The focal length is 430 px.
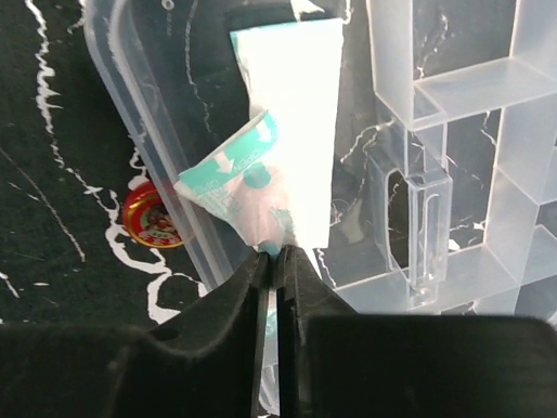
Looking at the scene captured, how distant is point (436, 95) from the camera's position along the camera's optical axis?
13.0 cm

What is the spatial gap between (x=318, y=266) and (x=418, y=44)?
0.096m

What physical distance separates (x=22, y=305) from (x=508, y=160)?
193mm

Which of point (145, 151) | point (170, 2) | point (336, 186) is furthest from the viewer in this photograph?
point (336, 186)

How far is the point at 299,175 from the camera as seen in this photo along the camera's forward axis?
14.3 cm

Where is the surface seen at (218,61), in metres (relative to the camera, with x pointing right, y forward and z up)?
(-0.017, 0.124, 0.043)

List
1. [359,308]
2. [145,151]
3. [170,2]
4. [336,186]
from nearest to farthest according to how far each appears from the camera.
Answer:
1. [170,2]
2. [145,151]
3. [336,186]
4. [359,308]

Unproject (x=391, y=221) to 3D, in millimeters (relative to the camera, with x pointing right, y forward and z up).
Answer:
(47, 176, -5)

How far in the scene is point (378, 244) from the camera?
18.2cm

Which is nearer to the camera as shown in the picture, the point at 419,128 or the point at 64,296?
the point at 419,128

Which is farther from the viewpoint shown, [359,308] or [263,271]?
[359,308]

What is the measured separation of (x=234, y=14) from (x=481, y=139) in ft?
0.337

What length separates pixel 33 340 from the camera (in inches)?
1.29

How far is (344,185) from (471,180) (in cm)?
5.6

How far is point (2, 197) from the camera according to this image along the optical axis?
0.136 m

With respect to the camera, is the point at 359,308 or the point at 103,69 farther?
the point at 359,308

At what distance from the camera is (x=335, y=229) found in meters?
0.172

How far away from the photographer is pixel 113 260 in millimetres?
160

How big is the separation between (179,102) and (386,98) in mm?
63

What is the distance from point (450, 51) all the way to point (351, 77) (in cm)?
3.4

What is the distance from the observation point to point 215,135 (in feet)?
0.452

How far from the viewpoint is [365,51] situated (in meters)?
0.130

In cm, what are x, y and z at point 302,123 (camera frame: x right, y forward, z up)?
(0.8, 13.4, 2.7)
